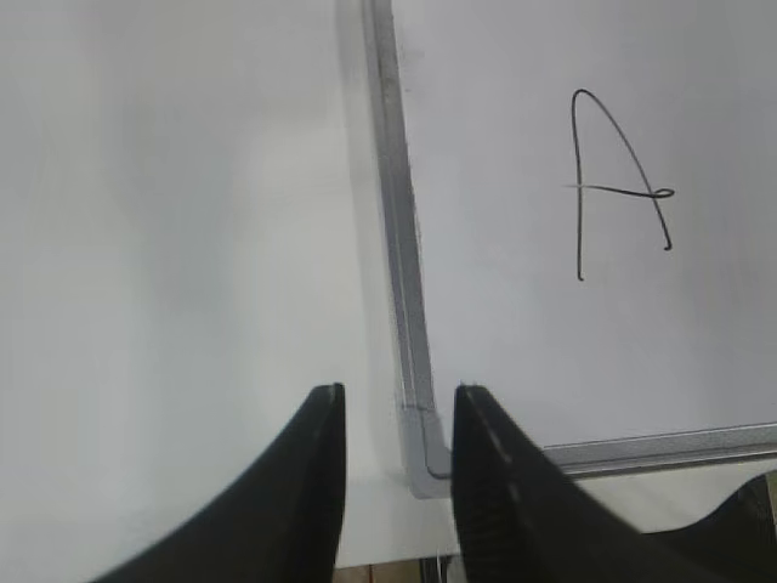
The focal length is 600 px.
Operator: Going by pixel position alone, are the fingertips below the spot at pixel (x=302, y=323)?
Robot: yes
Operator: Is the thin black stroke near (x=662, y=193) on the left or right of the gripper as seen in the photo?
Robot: right
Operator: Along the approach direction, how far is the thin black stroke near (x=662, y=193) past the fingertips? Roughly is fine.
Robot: about 0.23 metres
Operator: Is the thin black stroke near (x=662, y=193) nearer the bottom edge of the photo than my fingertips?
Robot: no
